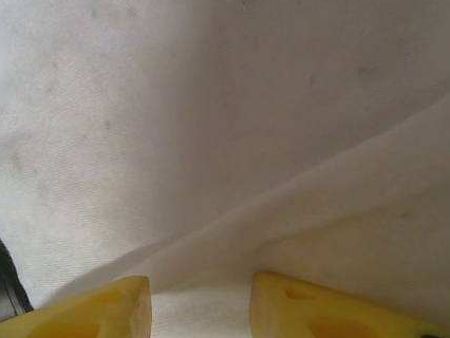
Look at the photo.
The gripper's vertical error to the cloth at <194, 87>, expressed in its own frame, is 4 centimeters up.
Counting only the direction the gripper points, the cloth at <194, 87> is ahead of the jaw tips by 2 centimeters.
